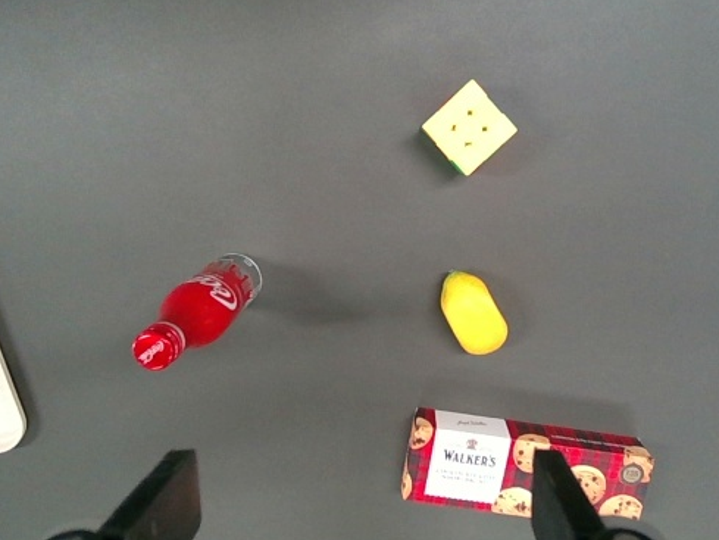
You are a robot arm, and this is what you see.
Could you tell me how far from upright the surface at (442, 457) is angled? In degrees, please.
87 degrees.

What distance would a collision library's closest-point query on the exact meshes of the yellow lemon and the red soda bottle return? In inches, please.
6.6 inches.

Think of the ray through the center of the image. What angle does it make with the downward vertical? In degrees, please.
14 degrees.

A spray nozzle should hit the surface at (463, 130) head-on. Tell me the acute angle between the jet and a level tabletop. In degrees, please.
83 degrees.

